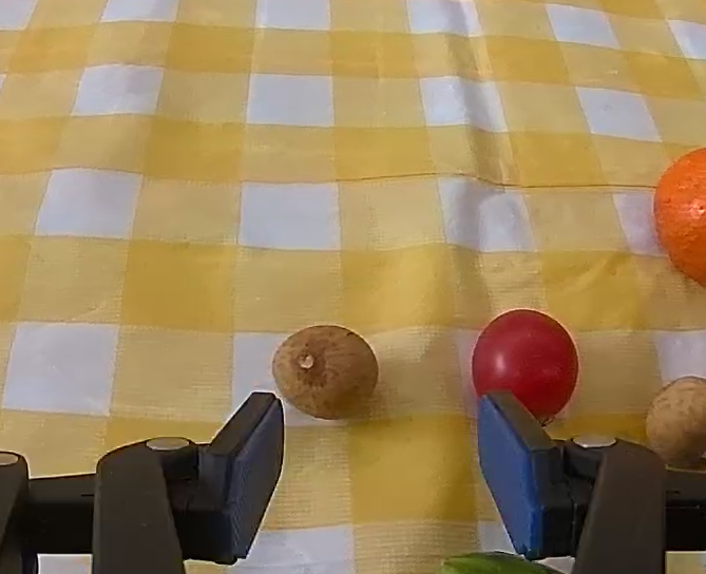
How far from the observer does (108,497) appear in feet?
0.295

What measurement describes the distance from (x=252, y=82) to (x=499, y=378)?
0.147 meters

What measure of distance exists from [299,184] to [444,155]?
0.051m

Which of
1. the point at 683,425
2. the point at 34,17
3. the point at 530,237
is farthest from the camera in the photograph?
the point at 34,17

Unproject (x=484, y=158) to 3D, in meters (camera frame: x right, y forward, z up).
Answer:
(0.045, 0.265, 0.044)

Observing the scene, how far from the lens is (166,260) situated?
0.229 meters

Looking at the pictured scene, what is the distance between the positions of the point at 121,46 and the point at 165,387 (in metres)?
0.149

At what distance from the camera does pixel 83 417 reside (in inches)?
7.78

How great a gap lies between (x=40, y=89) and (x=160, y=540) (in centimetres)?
23.4

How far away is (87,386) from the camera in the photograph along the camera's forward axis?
0.667 feet

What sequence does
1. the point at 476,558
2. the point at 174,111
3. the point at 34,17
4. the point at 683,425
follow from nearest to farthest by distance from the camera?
the point at 476,558
the point at 683,425
the point at 174,111
the point at 34,17

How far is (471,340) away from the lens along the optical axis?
8.71 inches

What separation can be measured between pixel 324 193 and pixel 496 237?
56 millimetres

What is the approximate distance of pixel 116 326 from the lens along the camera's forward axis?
21.4 centimetres

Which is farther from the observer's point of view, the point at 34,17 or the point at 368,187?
the point at 34,17

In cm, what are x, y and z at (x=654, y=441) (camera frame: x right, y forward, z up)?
(7.9, 19.5, -4.2)

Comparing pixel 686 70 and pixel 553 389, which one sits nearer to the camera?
pixel 553 389

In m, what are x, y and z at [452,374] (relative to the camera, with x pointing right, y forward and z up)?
(0.027, 0.215, -0.024)

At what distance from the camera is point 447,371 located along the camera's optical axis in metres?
0.215

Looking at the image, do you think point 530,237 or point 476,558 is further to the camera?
point 530,237

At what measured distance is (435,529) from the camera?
0.188m

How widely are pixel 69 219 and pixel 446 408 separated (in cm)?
12.8

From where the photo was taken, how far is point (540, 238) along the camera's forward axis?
0.246m
